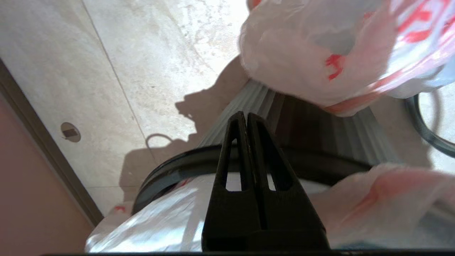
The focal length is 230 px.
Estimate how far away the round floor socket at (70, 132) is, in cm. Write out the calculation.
Physical size ~ 5.5 cm
Opposite edges: (67, 122), (74, 142)
Size in pixels = sqrt((74 - 67)**2 + (142 - 122)**2) = 21 px
Distance from the camera = focal length * physical size / size in pixels = 230 * 5.5 / 21 = 60.2 cm
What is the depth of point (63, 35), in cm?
45.6
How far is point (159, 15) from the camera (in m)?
0.385
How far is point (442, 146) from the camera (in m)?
0.345
